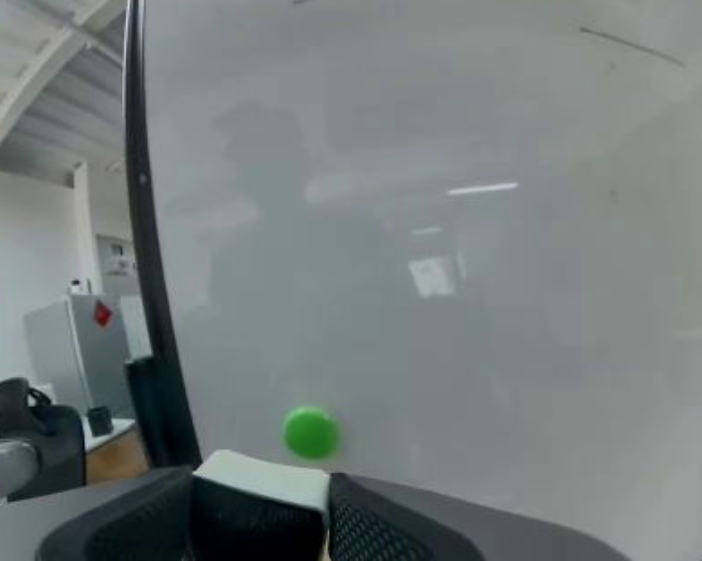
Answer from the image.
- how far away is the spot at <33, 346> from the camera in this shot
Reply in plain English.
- Looking through the camera, the spot at <33, 346> is about 115.5cm away.
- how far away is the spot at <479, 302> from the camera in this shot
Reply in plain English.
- Looking through the camera, the spot at <479, 302> is about 13.5cm away.
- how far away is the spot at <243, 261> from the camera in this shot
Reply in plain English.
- Looking through the camera, the spot at <243, 261> is about 14.0cm away.
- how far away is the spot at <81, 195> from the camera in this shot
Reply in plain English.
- Looking through the camera, the spot at <81, 195> is about 197.3cm away.
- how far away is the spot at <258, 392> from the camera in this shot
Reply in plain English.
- Looking through the camera, the spot at <258, 392> is about 13.4cm away.
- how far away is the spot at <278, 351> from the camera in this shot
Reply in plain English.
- Looking through the camera, the spot at <278, 351> is about 13.5cm away.
